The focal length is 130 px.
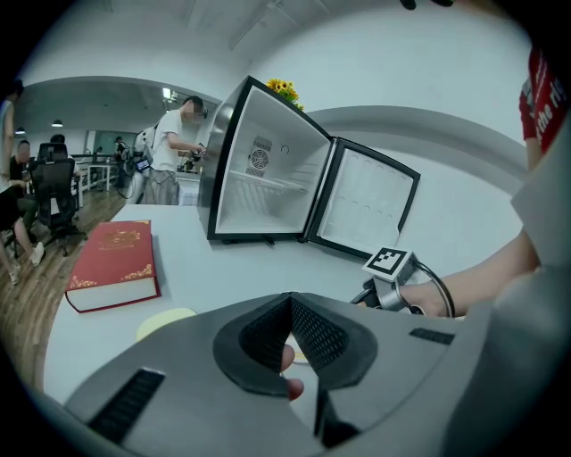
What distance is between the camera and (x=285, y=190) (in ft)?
2.240

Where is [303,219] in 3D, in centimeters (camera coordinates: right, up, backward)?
(7.6, 3.6, -60.3)

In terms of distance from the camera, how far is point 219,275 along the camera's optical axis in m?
0.291

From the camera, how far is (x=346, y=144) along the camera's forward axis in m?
0.472

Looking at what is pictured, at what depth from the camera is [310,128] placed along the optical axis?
42.5cm

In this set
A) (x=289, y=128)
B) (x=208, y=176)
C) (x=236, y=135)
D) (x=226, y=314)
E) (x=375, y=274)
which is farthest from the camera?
(x=289, y=128)

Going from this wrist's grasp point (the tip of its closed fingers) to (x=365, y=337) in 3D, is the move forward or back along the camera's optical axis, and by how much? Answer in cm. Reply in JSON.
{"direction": "back", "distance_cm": 6.4}

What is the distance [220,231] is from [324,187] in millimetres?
423

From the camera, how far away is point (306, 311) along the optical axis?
8.3 centimetres

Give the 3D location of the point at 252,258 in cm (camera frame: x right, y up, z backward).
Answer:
(-10.7, -9.6, -40.0)

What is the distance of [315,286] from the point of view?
0.351 m

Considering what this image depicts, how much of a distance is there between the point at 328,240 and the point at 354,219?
0.149 m

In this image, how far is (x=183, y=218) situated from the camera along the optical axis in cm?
50.5

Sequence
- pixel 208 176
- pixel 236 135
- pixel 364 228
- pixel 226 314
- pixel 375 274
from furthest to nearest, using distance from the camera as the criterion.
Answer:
pixel 364 228 → pixel 208 176 → pixel 236 135 → pixel 375 274 → pixel 226 314

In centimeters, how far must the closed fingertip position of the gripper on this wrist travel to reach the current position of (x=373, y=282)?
14.6

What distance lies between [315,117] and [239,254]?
0.949m

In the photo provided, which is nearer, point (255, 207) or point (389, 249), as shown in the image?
point (389, 249)

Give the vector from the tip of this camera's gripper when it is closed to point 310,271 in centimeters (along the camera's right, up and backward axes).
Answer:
(6.7, -9.1, -30.9)

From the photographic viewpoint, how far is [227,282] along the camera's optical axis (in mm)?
278

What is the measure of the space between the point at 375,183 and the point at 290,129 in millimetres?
415

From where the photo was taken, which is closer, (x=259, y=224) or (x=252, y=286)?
(x=252, y=286)

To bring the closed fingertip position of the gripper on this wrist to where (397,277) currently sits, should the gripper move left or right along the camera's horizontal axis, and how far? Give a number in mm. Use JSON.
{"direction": "right", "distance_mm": 149}

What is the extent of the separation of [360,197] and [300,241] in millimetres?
331

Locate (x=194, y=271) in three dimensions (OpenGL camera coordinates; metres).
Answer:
(-0.217, -0.105, -0.271)

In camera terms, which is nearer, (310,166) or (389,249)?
(389,249)

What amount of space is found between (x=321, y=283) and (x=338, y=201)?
0.340 metres

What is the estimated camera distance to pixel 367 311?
68 millimetres
